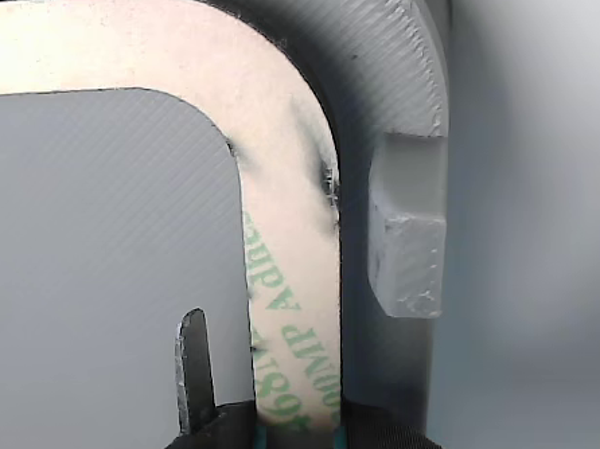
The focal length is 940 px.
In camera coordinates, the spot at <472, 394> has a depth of 188 mm.
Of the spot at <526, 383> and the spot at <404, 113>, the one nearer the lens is the spot at <404, 113>.
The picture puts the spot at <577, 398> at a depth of 185 mm.
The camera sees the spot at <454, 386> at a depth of 188 mm.
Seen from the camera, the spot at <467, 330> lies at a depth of 181 mm.
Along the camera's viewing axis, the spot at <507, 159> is 162 mm out.
